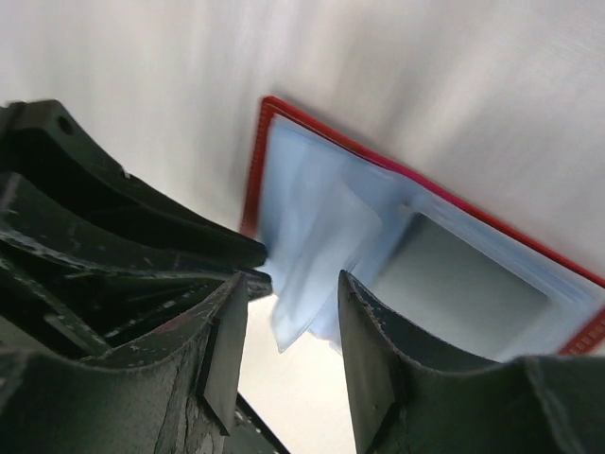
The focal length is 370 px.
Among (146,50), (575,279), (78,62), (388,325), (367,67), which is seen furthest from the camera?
(78,62)

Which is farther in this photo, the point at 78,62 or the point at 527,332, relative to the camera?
the point at 78,62

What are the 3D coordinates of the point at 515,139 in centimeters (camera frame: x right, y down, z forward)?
(6.9, -2.9, 11.9)

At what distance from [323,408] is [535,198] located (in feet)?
0.58

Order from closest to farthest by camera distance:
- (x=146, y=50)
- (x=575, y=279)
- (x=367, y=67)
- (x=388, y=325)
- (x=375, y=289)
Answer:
1. (x=388, y=325)
2. (x=575, y=279)
3. (x=367, y=67)
4. (x=375, y=289)
5. (x=146, y=50)

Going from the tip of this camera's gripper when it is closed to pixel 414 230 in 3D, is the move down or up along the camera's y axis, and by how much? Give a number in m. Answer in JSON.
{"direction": "up", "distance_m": 0.020}

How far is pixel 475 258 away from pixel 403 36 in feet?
0.27

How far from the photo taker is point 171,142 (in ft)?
0.79

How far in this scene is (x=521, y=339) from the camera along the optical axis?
0.13 meters

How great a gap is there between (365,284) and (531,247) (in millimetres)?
68

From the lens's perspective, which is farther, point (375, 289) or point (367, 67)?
point (375, 289)

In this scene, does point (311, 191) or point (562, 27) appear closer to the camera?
point (562, 27)

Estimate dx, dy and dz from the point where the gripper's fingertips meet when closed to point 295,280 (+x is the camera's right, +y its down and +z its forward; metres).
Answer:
(0.000, 0.006, 0.047)

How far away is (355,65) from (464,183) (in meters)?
0.06

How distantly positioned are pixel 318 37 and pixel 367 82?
0.03 meters

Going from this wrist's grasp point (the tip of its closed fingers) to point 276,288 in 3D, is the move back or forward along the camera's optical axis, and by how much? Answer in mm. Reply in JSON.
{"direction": "forward", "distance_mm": 60}

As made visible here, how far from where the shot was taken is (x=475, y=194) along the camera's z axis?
0.435ft

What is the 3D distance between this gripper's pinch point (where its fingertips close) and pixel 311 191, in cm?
4.4

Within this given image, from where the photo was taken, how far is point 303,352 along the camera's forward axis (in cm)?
22.4

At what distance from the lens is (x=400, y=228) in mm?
147

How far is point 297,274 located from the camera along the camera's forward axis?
0.636ft

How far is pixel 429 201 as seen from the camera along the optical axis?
0.14m

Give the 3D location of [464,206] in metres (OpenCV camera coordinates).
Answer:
(0.059, -0.009, 0.134)

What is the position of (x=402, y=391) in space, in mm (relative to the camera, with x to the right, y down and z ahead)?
(16, 26, 60)

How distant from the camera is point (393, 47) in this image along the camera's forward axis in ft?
0.44

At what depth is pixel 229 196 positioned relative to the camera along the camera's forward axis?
220 mm

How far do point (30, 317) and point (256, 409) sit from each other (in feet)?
0.64
